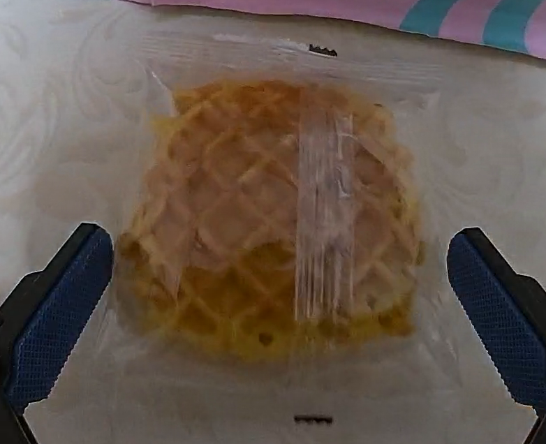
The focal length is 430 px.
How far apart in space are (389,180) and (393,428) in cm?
7.8

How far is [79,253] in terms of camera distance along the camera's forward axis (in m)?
0.098

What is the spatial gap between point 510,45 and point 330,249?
0.128m

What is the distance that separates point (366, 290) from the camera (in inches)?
4.28

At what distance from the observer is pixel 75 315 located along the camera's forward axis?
0.307ft

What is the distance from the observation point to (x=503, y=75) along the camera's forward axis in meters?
0.159

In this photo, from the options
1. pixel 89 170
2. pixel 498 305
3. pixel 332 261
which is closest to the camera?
pixel 498 305

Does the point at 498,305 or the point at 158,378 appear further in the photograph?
the point at 158,378

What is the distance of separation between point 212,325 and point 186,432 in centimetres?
3.9

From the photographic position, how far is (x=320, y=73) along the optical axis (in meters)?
0.147

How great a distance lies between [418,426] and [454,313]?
0.040 meters

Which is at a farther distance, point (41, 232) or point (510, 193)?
point (510, 193)

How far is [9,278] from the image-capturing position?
11.8cm

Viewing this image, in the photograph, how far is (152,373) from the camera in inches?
4.62

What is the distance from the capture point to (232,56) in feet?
0.476

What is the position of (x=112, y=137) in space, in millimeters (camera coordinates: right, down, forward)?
(-53, -26, 133)

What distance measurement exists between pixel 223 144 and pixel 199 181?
1.2 centimetres

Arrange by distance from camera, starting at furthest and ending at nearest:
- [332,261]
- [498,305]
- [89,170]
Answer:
[89,170] > [332,261] > [498,305]

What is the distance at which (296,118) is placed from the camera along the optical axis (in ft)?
0.377

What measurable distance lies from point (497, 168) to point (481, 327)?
0.254ft

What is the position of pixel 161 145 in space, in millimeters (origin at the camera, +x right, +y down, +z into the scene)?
(-31, -20, 114)

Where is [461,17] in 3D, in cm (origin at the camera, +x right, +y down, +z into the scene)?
(7.8, -7.9, 14.9)

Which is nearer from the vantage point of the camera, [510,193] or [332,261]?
[332,261]
